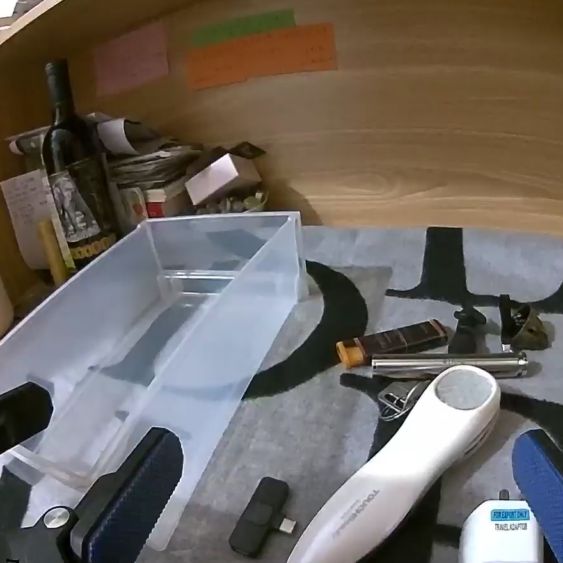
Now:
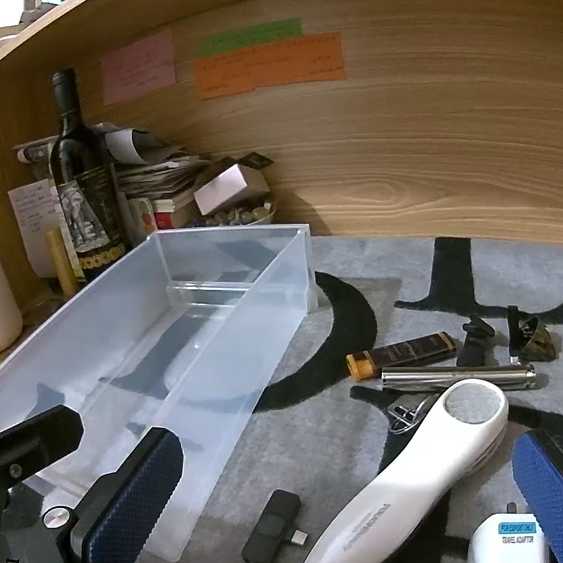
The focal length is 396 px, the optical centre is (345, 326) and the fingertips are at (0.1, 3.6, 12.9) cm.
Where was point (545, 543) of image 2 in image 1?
[539, 532]
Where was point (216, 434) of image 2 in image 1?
[204, 423]
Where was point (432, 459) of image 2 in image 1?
[423, 446]
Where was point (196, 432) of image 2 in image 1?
[184, 421]
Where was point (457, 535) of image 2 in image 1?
[448, 523]
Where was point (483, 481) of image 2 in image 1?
[474, 469]
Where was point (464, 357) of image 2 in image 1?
[455, 344]
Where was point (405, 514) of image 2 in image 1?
[395, 501]
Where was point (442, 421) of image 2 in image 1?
[432, 408]
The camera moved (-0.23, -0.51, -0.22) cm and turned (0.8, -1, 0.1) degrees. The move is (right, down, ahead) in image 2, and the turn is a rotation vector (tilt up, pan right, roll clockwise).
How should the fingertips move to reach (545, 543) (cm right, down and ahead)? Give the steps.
Match in image 1: (539, 532)
Lens distortion: too large to triangulate
Estimated depth ~ 12.1 cm
Right of the camera ~ 7.7 cm
Down from the camera ~ 8.3 cm
From the fingertips = (right, down, depth) - fingertips = (7.7, 8.3, 12.1) - (0.1, 3.6, 12.9) = (7.6, 4.7, -0.8) cm
If I closed now, would that point be between the fingertips? no
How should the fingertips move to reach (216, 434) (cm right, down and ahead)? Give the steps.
Match in image 1: (204, 423)
Lens distortion: too large to triangulate
Estimated depth ~ 20.3 cm
Right of the camera ~ -7.1 cm
Down from the camera ~ 5.9 cm
From the fingertips = (right, down, depth) - fingertips = (-7.1, 5.9, 20.3) - (0.1, 3.6, 12.9) = (-7.2, 2.3, 7.4) cm
If I closed now, would that point be between the fingertips? no
